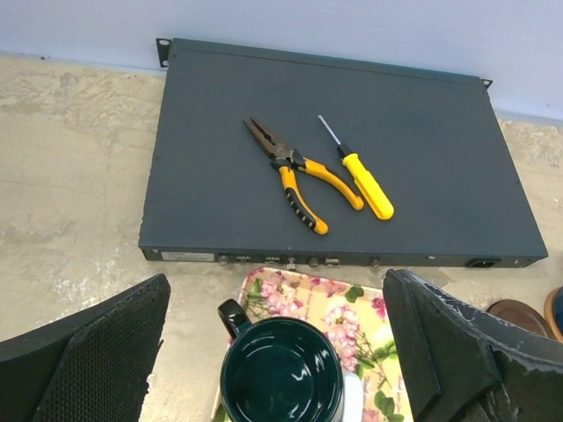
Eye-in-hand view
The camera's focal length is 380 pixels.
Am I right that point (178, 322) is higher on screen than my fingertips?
no
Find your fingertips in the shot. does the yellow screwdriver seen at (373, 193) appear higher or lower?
higher
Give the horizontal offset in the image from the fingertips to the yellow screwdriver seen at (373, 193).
8.3 cm right
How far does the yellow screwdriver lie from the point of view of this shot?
roughly 40.2 cm
